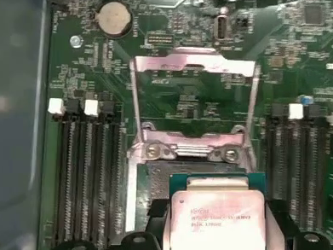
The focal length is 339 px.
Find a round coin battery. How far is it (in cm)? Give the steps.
Position in the image: (113, 18)
Opposite edges: (101, 5), (127, 31)
Apparent span = sqrt((127 - 101)^2 + (31 - 5)^2) = 37 px
Physical span ≈ 2.3 cm
Depth = focal length * physical span / apparent span = 339 * 2.3 / 37 = 21.1 cm
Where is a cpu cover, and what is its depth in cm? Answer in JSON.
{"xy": [193, 63], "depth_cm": 20.6}
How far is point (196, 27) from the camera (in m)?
0.209
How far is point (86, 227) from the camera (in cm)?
19.9
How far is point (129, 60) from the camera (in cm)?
20.7
